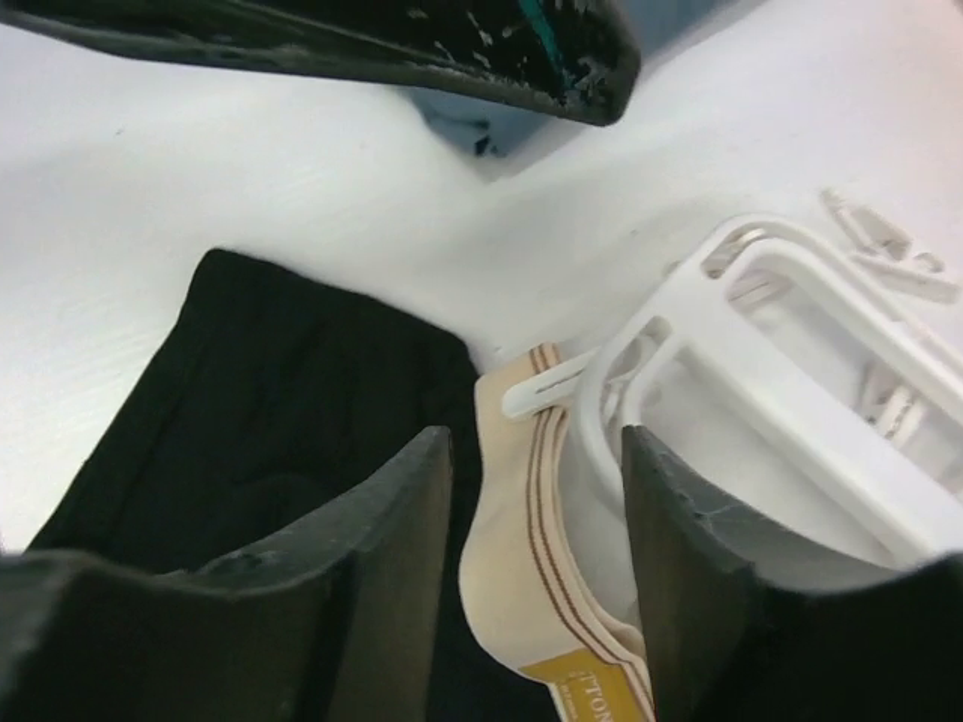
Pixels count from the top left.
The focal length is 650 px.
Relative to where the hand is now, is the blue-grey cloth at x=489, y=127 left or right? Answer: left
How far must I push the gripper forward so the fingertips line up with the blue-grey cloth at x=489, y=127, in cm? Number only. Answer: 16.9
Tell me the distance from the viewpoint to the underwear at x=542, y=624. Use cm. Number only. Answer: 18.8
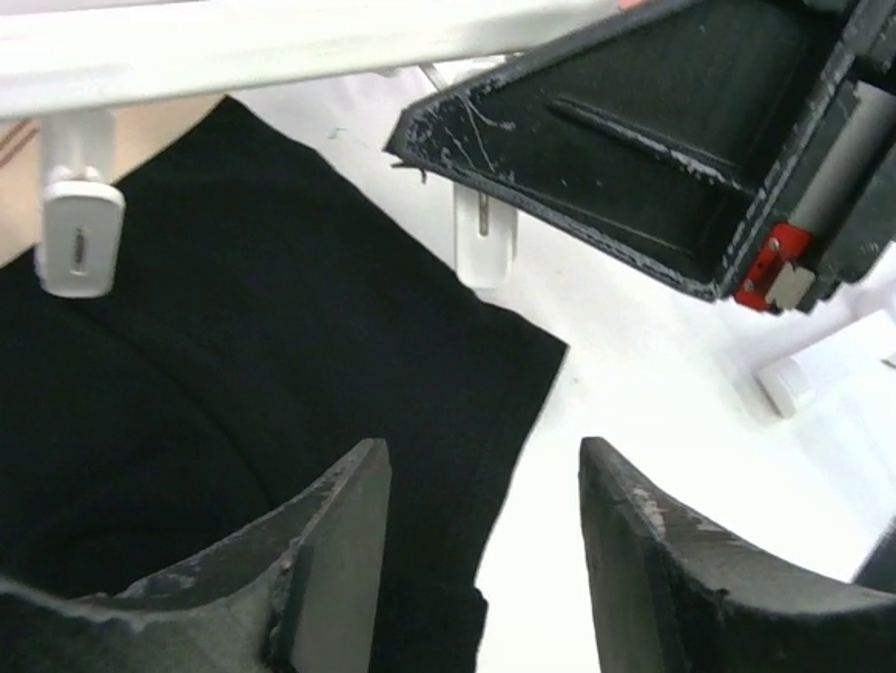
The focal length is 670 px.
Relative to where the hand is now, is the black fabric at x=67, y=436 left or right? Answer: left
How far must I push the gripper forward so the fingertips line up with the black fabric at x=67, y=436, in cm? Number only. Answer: 2.5
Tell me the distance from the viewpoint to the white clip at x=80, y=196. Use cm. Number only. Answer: 13.6
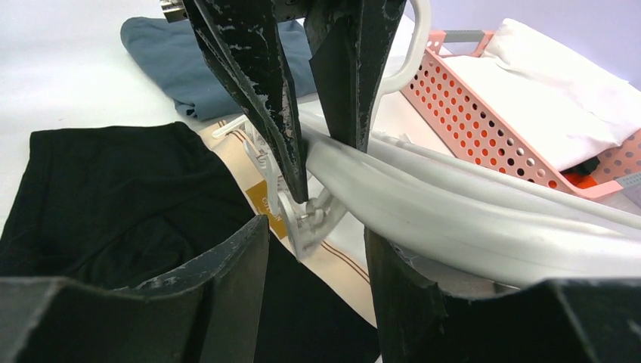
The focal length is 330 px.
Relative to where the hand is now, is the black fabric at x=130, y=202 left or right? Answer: left
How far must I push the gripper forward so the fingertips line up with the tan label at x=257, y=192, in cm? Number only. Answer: 10.6
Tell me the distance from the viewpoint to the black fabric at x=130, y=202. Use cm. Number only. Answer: 28.0
